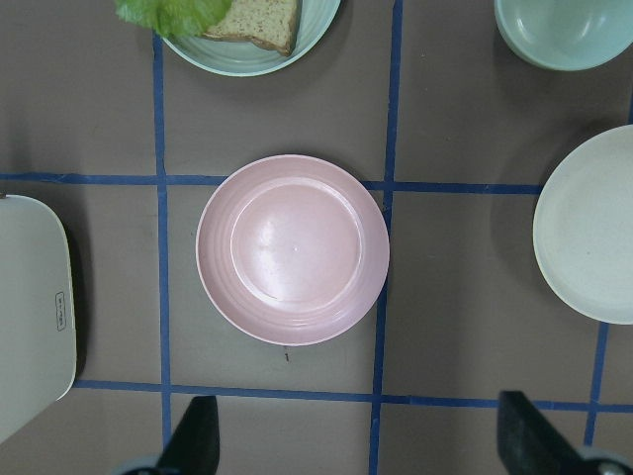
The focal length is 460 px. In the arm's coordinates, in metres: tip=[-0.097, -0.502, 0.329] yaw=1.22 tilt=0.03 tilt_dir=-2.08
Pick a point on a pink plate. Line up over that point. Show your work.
Pink plate: pixel (291, 248)
Where the gripper would land: (342, 258)
Error right in the image ≈ -0.055 m
Error up in the image ≈ 0.012 m
Image right, in the arm's axes = (cos(yaw), sin(yaw)) = (cos(1.22), sin(1.22)) = (0.344, 0.939)
Image up, in the arm's axes = (-sin(yaw), cos(yaw)) = (-0.939, 0.344)
Move = error right * image right + error up * image up = -0.055 * (0.344, 0.939) + 0.012 * (-0.939, 0.344) = (-0.030, -0.048) m
New position = tip + move = (-0.097, -0.502) + (-0.030, -0.048) = (-0.127, -0.550) m
Length of the move = sqrt((-0.030)^2 + (-0.048)^2) = 0.057 m
Lined up before moving (within 0.02 m)? 0.057 >= 0.02, so no
